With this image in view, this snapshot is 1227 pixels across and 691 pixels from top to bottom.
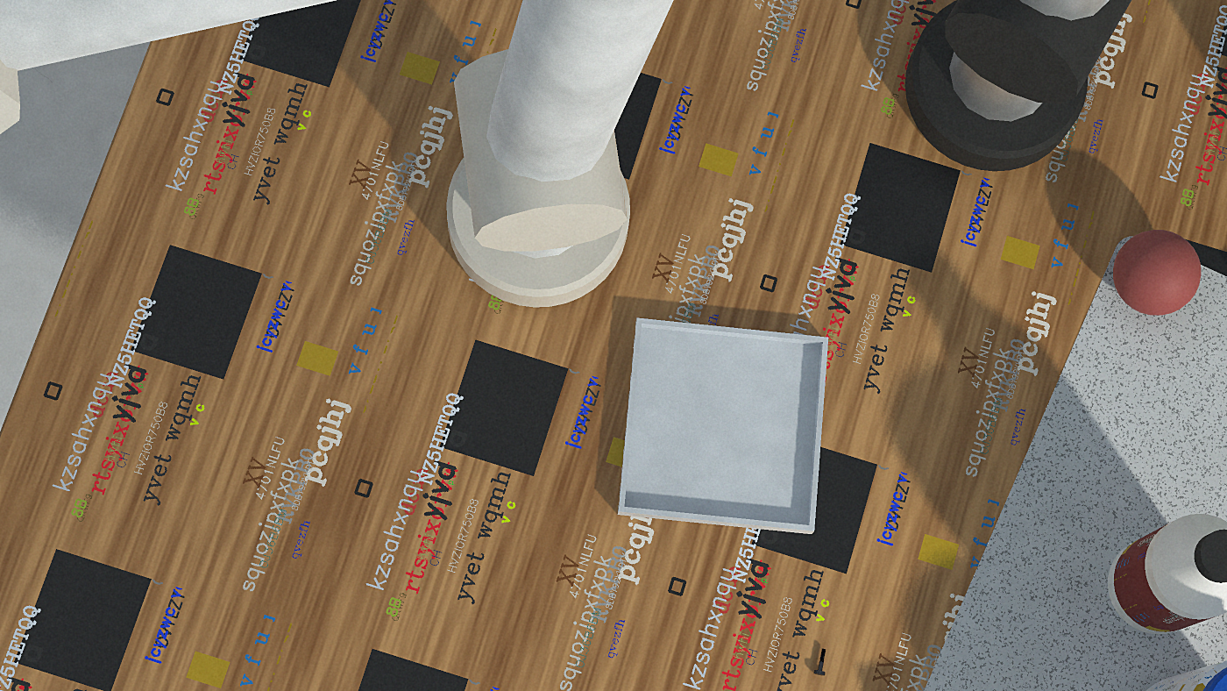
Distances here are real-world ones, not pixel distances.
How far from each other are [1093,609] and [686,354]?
31.2 centimetres

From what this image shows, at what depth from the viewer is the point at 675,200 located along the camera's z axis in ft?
4.82

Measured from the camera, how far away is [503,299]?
144.0 cm

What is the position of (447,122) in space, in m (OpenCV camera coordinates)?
(-0.112, -0.151, 1.474)

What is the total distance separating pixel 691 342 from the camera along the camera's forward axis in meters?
1.44

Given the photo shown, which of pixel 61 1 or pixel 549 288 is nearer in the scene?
pixel 61 1

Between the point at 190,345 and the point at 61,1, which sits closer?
the point at 61,1

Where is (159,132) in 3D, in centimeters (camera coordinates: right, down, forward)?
(-30.5, -14.3, 146.4)

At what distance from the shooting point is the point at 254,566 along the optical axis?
55.08 inches

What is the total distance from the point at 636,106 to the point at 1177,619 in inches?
19.28

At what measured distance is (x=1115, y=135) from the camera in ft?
4.90

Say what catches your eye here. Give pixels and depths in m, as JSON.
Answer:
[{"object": "tray", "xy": [724, 426], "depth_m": 1.430}, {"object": "ball", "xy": [1157, 272], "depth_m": 1.413}]

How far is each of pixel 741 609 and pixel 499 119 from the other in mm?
374

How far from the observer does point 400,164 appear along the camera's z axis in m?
1.47

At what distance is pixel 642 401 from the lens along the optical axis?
56.37 inches

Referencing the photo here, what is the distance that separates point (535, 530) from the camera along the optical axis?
141.2cm

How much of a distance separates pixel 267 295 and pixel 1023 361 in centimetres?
50.4
